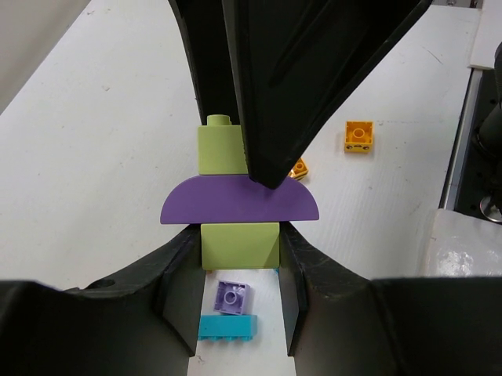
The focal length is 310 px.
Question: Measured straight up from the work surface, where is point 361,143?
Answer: Roughly 20 mm

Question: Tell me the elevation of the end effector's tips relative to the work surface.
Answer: Roughly 205 mm

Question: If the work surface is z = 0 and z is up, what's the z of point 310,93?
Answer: Roughly 264 mm

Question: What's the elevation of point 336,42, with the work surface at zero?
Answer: Roughly 272 mm

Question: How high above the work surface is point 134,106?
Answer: Roughly 0 mm

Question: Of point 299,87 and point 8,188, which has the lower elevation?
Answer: Point 8,188

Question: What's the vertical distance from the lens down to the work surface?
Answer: Roughly 345 mm

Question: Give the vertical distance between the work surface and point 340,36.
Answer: Roughly 272 mm

